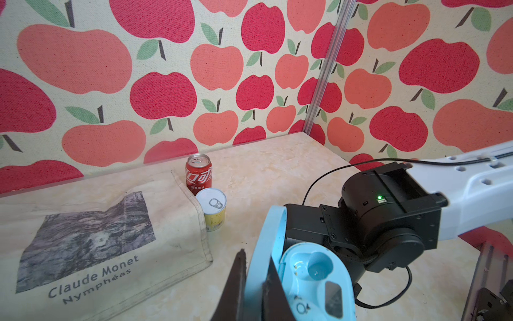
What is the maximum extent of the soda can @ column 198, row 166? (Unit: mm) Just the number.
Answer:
88
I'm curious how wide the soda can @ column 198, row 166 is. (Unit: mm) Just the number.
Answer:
61
